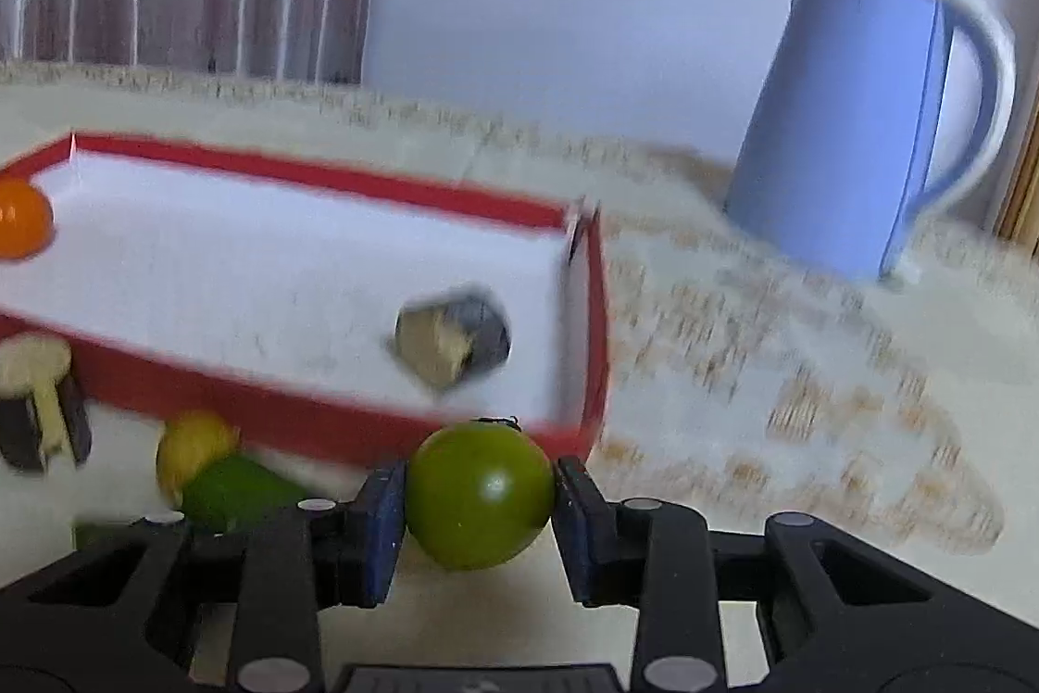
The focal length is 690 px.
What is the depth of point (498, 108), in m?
1.267
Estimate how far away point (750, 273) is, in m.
0.426
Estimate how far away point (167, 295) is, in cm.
28.7
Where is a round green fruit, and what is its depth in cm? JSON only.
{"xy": [479, 493], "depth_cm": 12.6}
